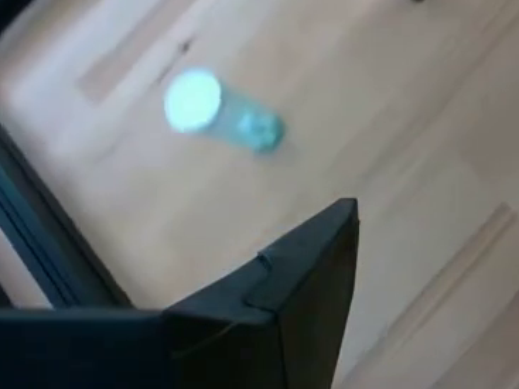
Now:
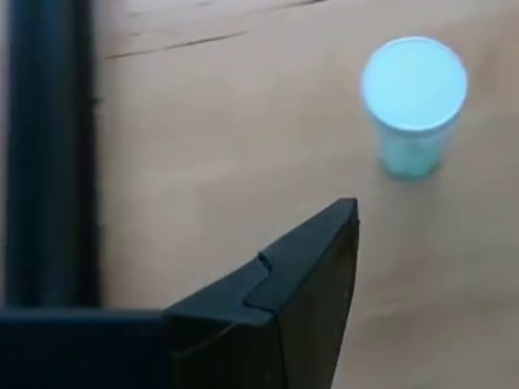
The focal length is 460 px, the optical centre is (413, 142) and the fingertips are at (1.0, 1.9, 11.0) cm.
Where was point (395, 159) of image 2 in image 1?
[252, 142]
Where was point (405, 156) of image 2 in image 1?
[256, 137]
